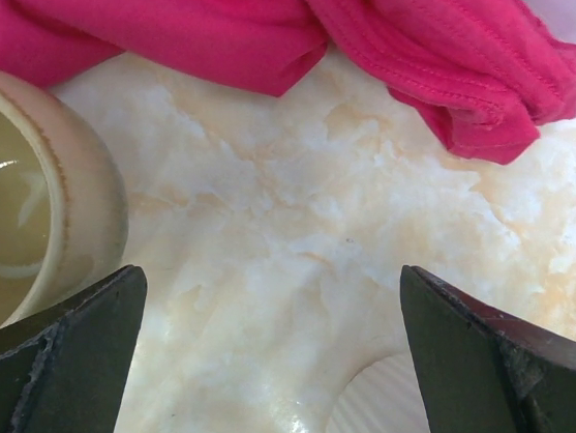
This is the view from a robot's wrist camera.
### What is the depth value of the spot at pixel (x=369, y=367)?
Approximately 218 mm

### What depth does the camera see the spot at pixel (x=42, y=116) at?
Approximately 125 mm

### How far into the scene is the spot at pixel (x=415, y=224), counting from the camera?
Approximately 232 mm

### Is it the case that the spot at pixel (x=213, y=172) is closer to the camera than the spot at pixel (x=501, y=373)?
No

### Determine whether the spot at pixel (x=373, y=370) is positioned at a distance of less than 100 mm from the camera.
No

